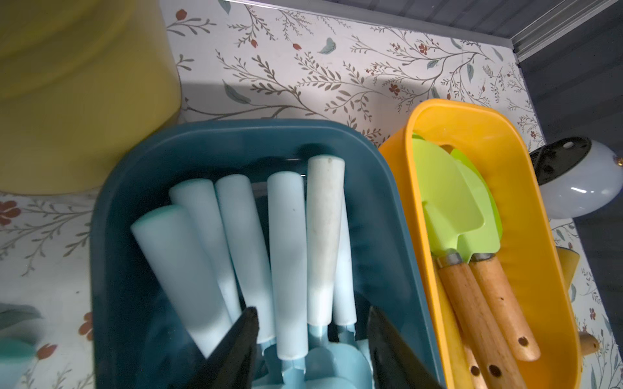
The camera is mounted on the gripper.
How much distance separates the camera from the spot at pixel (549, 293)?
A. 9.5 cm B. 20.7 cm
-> B. 20.7 cm
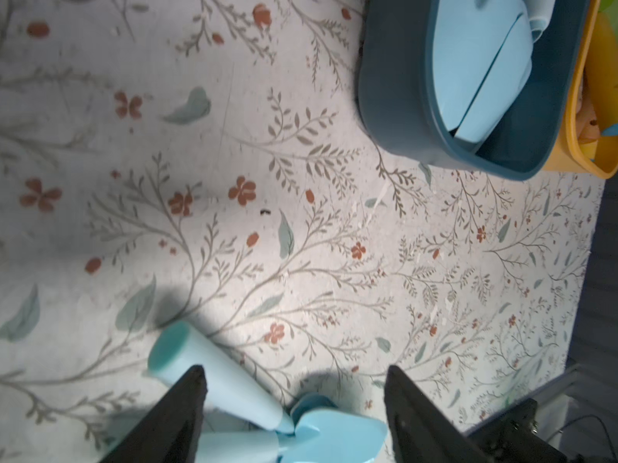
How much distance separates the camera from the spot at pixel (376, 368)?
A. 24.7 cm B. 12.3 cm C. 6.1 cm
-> A. 24.7 cm
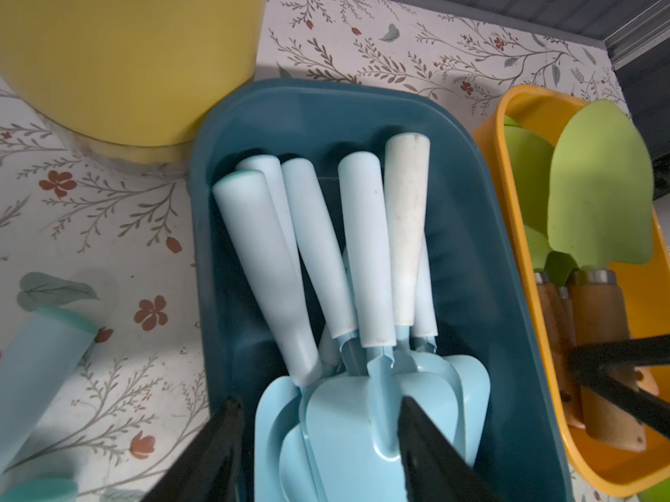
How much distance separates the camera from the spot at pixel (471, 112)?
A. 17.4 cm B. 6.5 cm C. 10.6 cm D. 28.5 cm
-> D. 28.5 cm
